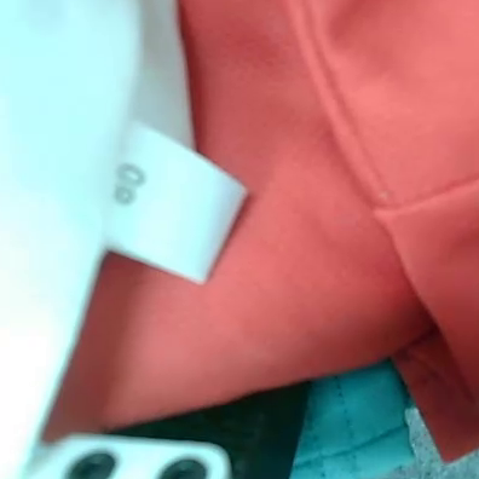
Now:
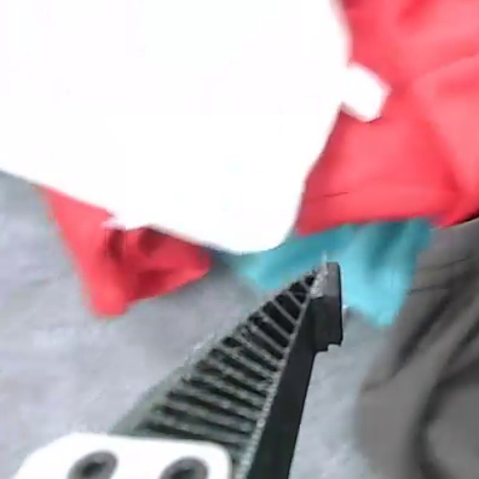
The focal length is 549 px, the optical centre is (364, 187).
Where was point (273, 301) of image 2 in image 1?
on the gripper
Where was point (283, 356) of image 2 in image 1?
on the gripper
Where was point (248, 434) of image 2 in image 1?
on the gripper
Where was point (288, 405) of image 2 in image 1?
on the gripper
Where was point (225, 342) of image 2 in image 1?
on the gripper
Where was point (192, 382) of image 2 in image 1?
on the gripper
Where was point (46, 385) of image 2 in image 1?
out of view
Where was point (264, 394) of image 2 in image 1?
on the gripper
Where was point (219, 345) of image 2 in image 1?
on the gripper
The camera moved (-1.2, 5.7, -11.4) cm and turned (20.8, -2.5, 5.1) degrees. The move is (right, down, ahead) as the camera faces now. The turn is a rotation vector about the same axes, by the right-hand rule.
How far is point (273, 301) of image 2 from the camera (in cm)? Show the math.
Match in image 1: it moves with the camera, so can't triangulate
Depth ~ 11.2 cm
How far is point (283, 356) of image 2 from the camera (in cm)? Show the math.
Match in image 1: it moves with the camera, so can't triangulate
Depth ~ 9.8 cm
